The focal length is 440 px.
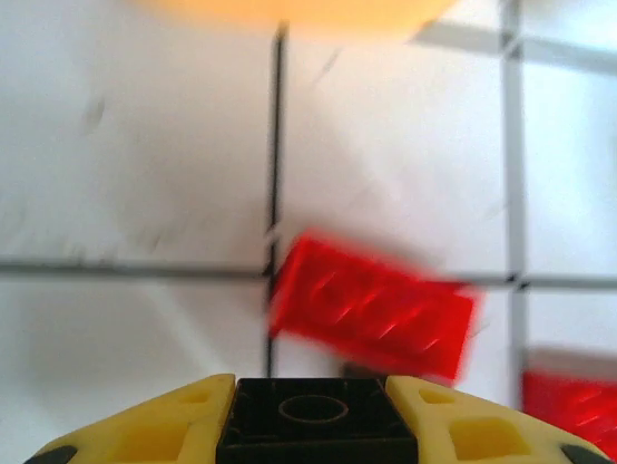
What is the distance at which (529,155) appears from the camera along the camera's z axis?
185 mm

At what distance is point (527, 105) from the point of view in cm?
18.8

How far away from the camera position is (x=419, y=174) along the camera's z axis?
172 mm

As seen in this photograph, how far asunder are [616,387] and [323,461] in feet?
0.481

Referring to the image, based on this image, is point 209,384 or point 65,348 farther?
point 65,348

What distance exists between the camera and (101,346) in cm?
13.8

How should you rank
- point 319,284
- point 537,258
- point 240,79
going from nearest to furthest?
point 319,284
point 240,79
point 537,258

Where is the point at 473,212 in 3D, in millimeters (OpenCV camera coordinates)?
(66, -8, 176)

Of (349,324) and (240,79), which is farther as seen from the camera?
(240,79)

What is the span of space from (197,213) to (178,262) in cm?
1.8

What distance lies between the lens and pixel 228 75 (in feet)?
0.519

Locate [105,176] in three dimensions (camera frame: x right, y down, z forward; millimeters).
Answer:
(-67, -18, 144)

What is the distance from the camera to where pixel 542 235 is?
7.20 inches

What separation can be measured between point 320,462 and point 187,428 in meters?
0.021

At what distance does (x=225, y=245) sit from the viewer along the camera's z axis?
5.96 inches

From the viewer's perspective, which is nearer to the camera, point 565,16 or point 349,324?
point 349,324

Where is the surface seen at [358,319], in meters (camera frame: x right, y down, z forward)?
(0.016, 0.027, 0.138)

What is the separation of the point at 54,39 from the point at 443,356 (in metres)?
0.166

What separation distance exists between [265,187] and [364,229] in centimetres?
4.0

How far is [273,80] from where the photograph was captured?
16.2cm

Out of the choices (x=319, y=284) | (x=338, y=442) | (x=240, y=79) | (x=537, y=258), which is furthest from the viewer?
(x=537, y=258)

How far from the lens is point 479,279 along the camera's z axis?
0.173 metres

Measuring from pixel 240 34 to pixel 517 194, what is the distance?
0.126 metres
